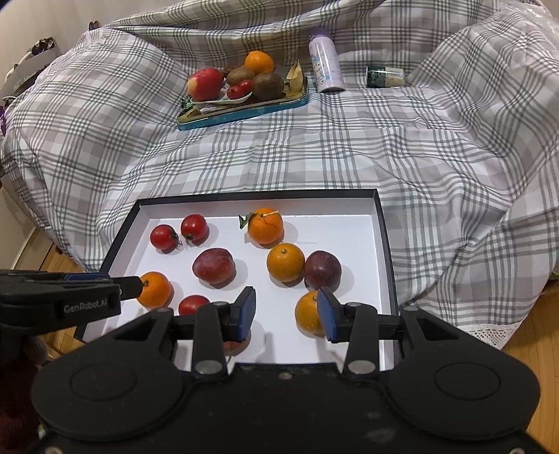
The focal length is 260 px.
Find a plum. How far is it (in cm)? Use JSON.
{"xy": [214, 265], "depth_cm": 26.4}
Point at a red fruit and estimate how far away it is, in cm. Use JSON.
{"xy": [204, 84], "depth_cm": 46.6}
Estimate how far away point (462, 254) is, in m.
0.29
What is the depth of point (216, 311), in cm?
8.8
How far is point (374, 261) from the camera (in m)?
0.28
